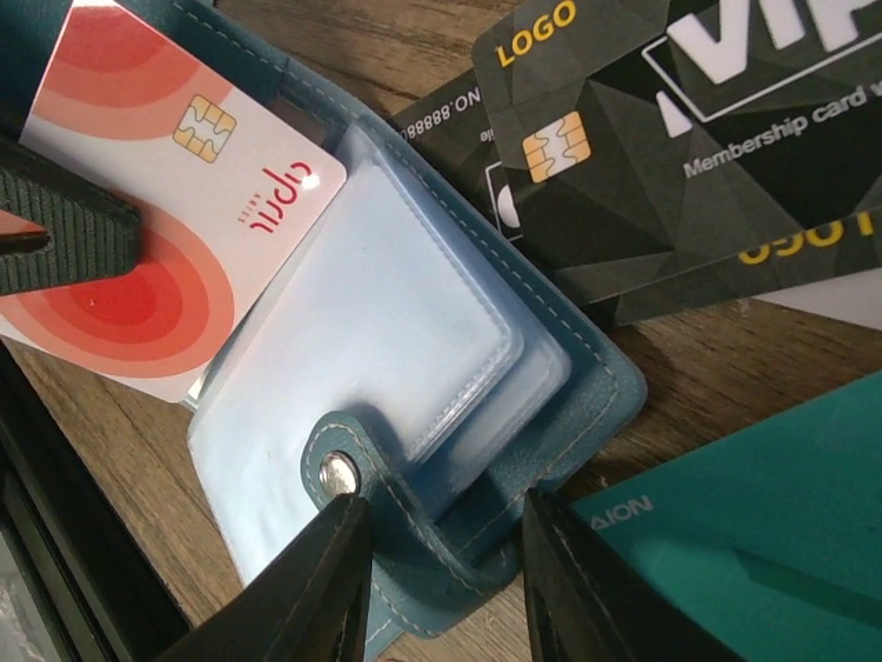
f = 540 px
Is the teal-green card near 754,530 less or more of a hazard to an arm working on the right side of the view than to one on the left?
more
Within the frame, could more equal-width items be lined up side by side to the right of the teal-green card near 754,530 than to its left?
no
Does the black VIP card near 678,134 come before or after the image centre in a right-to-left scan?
before
